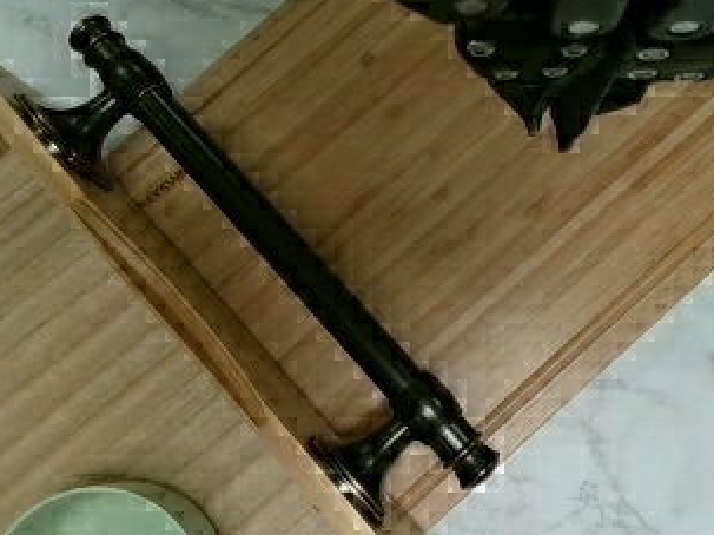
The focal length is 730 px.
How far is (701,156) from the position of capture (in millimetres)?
422

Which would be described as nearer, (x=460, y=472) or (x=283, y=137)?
(x=460, y=472)

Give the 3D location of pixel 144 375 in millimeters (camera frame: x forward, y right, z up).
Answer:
(429, -121, -62)

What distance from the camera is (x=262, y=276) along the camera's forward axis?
0.441 m

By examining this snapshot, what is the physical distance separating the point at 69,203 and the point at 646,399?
33.2 centimetres

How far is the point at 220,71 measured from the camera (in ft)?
1.518

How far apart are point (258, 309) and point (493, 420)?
0.153 metres

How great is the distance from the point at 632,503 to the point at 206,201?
1.017 feet

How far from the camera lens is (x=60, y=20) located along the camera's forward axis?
1.601 feet

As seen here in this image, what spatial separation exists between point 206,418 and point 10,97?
0.646 ft

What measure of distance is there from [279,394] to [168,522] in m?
0.096

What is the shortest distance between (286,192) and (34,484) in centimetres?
21.9

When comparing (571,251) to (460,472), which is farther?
(571,251)

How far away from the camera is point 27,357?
1.436 feet

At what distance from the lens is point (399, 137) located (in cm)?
44.5

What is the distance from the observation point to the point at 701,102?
0.425 m

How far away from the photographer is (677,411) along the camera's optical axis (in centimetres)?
41.9

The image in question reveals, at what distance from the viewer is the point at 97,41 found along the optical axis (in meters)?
0.390

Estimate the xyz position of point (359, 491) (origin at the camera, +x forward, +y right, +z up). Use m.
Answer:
(0.327, 0.001, -0.100)

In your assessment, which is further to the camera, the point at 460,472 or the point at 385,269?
the point at 385,269

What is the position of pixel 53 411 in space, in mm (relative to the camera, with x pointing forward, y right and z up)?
(432, -173, -82)
